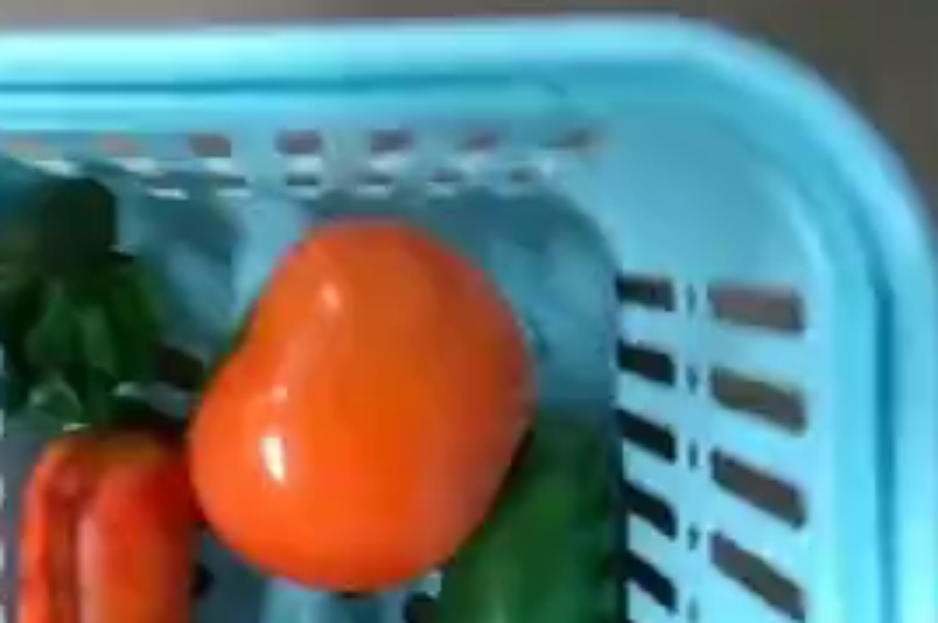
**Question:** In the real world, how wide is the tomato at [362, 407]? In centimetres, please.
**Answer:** ~6.6 centimetres.

